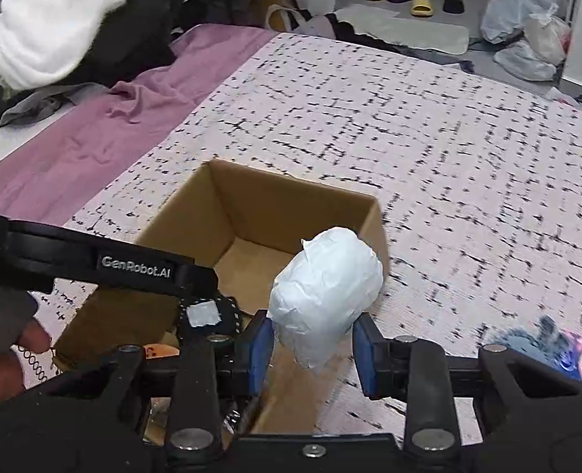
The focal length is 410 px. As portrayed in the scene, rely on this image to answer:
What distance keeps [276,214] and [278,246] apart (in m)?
0.043

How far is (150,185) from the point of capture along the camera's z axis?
476 mm

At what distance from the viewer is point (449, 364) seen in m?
0.087

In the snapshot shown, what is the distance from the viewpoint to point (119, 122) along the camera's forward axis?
59.1 cm

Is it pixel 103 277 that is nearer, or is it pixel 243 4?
pixel 103 277

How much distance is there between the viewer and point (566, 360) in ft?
0.818

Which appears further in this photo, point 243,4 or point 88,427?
point 243,4

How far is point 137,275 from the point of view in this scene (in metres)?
0.166

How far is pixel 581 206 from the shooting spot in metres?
0.358

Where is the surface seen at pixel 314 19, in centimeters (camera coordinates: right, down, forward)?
(6.4, -66.0, 113.2)

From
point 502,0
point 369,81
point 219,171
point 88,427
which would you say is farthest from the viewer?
point 502,0

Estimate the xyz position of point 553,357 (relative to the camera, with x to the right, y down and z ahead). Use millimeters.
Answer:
(193, 92, 252)

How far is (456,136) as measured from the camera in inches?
18.00

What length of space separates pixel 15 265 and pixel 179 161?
387 mm

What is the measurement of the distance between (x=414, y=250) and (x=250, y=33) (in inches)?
22.56

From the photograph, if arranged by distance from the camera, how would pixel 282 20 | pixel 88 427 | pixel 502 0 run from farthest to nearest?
pixel 502 0 → pixel 282 20 → pixel 88 427

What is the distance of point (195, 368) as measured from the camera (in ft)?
0.266

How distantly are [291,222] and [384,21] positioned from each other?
170.2 cm

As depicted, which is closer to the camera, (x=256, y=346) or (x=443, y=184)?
(x=256, y=346)

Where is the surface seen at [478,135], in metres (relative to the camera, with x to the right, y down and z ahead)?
(0.226, -0.122, 0.453)

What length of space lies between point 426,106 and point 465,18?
5.181 ft

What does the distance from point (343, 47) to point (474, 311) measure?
0.502 m

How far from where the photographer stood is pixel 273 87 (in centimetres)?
57.8
